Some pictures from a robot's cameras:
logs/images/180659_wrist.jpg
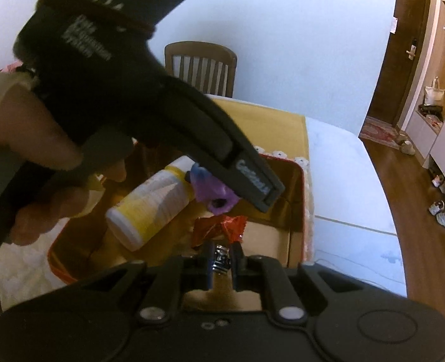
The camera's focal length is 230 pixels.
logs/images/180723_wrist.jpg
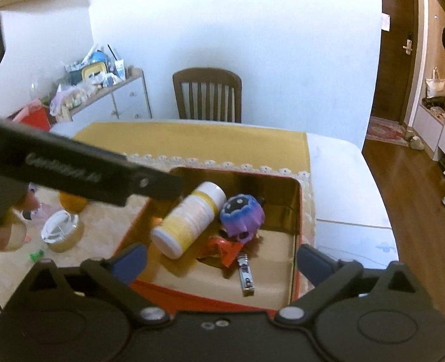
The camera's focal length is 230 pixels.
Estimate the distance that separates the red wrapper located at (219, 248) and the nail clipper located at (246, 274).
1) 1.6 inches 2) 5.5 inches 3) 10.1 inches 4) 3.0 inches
1)
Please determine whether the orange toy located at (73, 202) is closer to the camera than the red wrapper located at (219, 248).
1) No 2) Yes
1)
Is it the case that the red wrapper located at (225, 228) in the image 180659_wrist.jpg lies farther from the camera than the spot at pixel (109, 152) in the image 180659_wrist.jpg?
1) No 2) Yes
2)
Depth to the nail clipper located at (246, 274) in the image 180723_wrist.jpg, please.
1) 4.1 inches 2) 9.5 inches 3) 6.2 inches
2)
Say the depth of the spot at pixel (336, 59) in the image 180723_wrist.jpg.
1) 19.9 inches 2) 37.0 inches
2)
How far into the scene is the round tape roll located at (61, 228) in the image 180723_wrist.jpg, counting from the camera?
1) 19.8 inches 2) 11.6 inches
2)
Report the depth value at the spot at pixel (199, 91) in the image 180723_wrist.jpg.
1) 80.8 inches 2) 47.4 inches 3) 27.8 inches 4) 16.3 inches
2)
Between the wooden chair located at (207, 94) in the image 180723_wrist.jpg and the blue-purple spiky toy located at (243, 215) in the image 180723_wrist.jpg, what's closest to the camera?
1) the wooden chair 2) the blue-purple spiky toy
2)
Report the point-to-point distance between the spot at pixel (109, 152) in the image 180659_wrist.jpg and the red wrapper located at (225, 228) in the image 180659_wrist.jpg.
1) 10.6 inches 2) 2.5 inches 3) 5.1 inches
3)
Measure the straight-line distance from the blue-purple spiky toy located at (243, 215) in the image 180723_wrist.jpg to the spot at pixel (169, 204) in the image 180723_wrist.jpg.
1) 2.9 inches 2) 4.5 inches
2)
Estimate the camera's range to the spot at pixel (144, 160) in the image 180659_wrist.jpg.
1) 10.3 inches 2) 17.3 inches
1)
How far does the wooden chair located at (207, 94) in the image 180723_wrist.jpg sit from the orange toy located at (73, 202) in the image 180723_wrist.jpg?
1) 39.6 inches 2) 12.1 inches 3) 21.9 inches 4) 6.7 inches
1)
